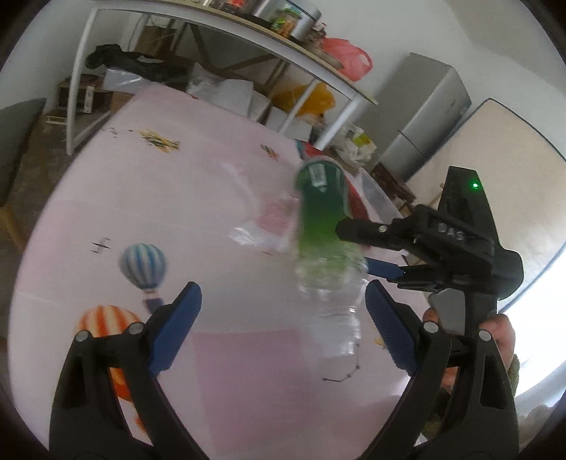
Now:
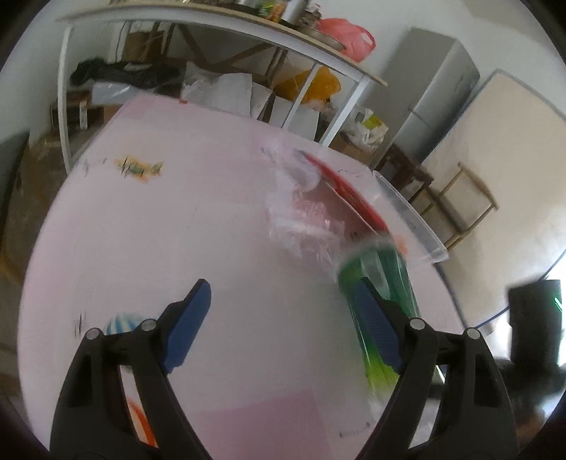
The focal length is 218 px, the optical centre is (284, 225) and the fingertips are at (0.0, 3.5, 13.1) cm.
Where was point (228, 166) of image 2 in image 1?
[235, 155]
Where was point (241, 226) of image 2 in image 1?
[244, 203]
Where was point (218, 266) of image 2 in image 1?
[222, 233]
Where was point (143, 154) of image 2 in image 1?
[162, 131]
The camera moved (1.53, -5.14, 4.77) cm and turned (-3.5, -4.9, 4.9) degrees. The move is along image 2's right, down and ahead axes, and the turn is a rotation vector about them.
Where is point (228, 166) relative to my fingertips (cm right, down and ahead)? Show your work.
Match in image 1: (235, 155)
Lens distortion: too large to triangulate
Depth ≈ 30.1 cm
Right of the camera ≈ -8.1 cm
Down from the camera ≈ -8.5 cm
Offset = (right, down, depth) − fingertips = (-8.1, -8.5, 30.1) − (0.0, 3.5, 13.1) = (-8.1, -12.0, 17.0) cm
Between the fingers? no
